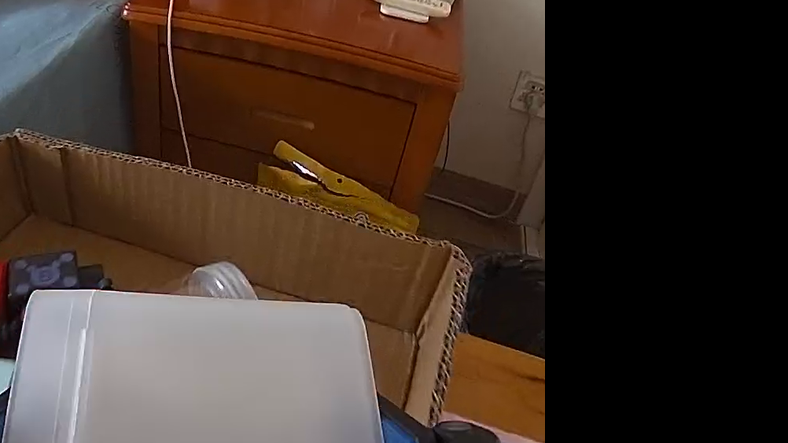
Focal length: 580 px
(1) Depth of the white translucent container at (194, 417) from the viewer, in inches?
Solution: 4.0 in
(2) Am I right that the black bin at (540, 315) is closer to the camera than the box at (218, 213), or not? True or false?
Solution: false
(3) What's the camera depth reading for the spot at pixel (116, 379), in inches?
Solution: 4.1 in
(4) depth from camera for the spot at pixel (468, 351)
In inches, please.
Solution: 12.2 in
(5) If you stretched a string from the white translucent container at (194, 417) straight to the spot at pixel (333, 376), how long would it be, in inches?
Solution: 1.2 in
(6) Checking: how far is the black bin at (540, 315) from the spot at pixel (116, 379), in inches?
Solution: 31.0 in
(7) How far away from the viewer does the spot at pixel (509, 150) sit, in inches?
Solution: 46.4 in
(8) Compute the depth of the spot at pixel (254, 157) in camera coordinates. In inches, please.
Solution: 35.2 in
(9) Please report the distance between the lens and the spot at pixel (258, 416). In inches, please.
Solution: 4.2 in
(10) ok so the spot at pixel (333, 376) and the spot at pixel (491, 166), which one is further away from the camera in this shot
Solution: the spot at pixel (491, 166)
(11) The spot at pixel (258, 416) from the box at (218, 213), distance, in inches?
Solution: 7.5 in
